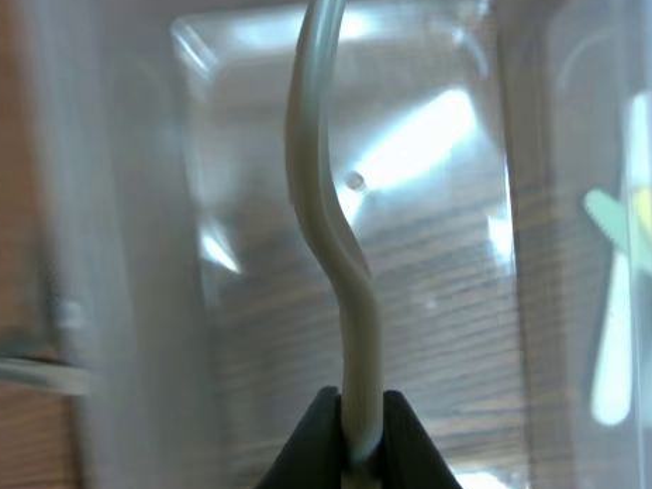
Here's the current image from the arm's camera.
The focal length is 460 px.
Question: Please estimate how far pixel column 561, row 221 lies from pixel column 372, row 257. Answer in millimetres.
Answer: 104 mm

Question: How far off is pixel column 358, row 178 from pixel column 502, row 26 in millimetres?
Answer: 108 mm

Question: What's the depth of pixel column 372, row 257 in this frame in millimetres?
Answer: 238 mm

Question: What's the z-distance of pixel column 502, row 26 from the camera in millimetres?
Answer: 228 mm

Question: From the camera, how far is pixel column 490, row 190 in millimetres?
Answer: 236 mm

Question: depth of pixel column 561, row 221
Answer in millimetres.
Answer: 237 mm

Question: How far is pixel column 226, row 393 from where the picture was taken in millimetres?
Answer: 243 mm

